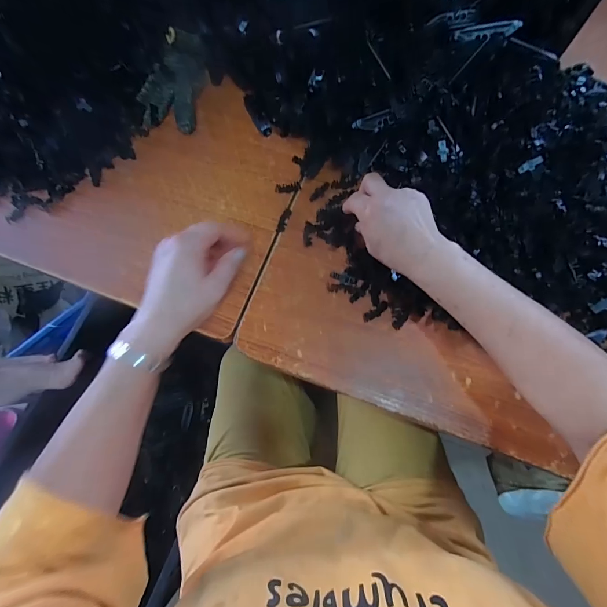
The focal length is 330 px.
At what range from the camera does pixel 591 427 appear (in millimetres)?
257

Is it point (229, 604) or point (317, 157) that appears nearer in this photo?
point (229, 604)

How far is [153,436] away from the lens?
81.0 centimetres

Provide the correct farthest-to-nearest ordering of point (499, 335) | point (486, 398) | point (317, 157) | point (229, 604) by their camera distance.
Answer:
point (317, 157) > point (486, 398) > point (499, 335) > point (229, 604)

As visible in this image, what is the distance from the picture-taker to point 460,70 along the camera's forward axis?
16.56 inches

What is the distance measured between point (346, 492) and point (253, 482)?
0.419ft

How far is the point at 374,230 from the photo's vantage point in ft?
1.15

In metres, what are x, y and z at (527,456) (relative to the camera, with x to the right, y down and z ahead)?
(0.244, 0.167, 0.356)

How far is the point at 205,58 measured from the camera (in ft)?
1.72

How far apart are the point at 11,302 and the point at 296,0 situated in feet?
3.49

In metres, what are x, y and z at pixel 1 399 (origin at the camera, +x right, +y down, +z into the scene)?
(-0.592, 0.189, 0.642)

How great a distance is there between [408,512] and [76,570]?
33.3 centimetres

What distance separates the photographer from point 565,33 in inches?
16.54

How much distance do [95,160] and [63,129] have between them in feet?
0.16

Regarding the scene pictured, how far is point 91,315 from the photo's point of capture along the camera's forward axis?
0.74m

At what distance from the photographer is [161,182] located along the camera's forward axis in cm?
47.5

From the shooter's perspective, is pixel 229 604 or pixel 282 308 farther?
pixel 282 308

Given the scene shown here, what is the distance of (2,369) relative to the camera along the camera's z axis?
603 mm

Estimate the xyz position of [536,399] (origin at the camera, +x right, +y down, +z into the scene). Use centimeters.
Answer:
(20.6, 8.5, 28.9)

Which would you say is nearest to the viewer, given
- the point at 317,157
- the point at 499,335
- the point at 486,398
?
the point at 499,335

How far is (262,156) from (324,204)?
12.3 cm

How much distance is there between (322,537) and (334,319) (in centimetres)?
22.9

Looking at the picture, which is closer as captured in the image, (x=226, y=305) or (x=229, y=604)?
(x=229, y=604)
